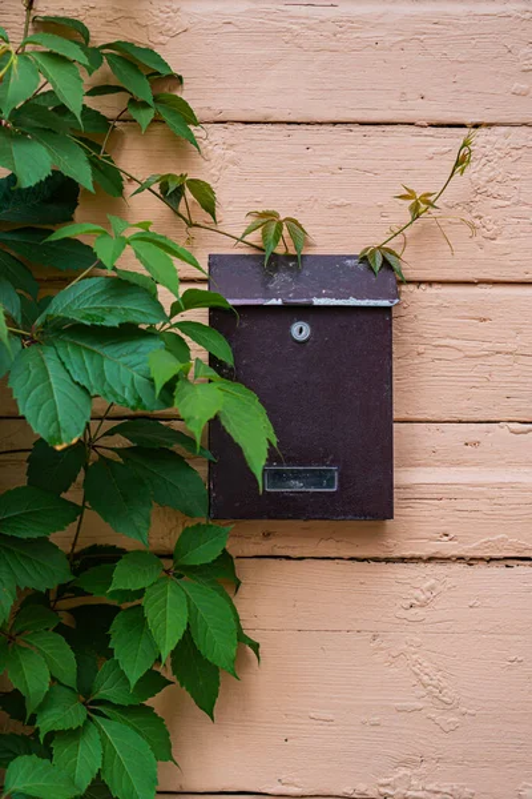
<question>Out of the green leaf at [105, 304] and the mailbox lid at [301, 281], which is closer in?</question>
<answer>The green leaf</answer>
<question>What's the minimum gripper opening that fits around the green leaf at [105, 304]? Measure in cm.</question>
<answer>5.0cm</answer>
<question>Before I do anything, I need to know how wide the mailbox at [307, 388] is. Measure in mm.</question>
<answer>218mm</answer>
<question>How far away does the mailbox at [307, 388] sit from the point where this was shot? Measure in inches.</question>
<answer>56.6in</answer>
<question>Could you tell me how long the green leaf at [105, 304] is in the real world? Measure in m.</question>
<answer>0.116m</answer>
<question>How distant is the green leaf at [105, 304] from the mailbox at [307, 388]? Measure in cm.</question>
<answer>29.4cm</answer>
